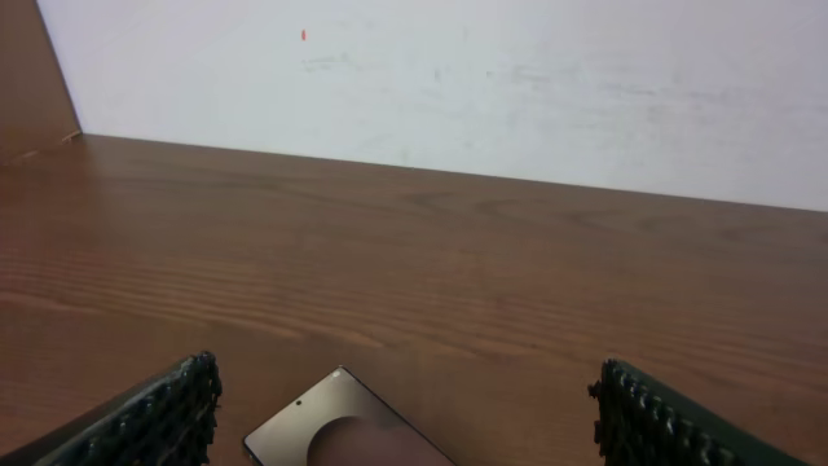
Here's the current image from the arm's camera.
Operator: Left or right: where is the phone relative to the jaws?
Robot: left
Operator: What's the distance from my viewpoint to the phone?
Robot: 9.8 inches
